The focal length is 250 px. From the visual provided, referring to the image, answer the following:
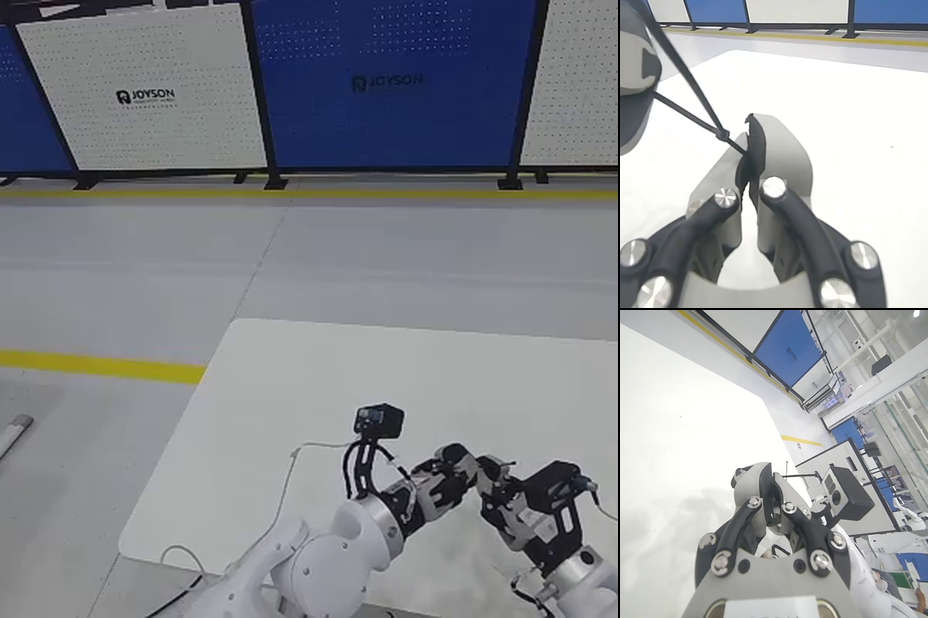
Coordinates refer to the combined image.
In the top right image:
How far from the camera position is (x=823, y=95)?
0.415 metres

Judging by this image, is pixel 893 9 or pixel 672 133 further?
pixel 893 9

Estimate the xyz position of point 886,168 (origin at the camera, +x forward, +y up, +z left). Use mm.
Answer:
(286, -15, -128)

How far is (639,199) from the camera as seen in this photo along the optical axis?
0.296 meters

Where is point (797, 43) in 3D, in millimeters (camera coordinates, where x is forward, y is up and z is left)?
(2229, 1065, -235)

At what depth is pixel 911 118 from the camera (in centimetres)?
34.2

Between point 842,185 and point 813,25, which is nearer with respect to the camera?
point 842,185

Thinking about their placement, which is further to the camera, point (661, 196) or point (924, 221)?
point (661, 196)

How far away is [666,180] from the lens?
316 mm

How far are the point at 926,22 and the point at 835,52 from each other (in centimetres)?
72.4

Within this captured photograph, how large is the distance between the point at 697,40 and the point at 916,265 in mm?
3228

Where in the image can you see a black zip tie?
(722, 135)

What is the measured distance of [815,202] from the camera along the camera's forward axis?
0.265 m

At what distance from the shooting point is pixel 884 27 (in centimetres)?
210.7

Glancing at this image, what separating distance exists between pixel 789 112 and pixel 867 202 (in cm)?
19.3

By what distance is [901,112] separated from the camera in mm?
354

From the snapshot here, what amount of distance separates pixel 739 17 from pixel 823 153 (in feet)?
10.253

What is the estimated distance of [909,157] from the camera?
29.3cm
